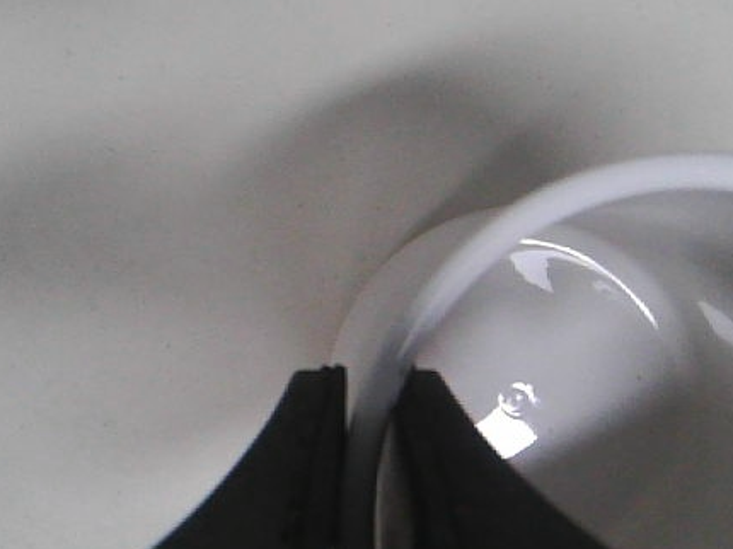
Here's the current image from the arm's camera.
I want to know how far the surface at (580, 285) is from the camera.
0.176 meters
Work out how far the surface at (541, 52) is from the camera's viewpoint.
0.188 meters
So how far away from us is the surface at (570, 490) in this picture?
0.179 meters
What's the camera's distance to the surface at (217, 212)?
0.176 meters
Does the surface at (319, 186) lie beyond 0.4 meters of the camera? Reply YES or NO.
NO
